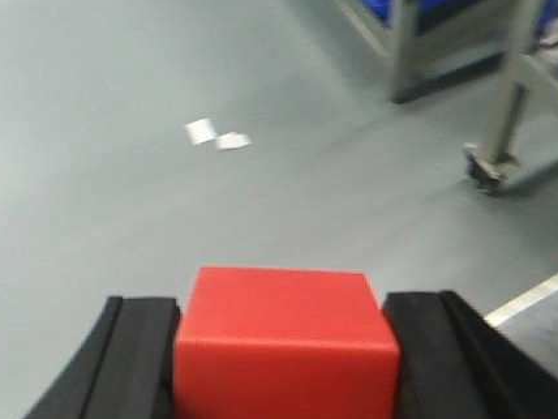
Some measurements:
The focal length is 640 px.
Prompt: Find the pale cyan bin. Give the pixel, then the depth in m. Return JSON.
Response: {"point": null, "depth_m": null}

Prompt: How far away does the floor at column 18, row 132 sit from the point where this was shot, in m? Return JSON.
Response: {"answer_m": 1.391}

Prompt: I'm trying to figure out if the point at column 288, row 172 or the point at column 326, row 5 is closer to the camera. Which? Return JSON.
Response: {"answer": "point at column 288, row 172"}

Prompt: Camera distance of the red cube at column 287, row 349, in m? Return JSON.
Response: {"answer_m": 0.099}

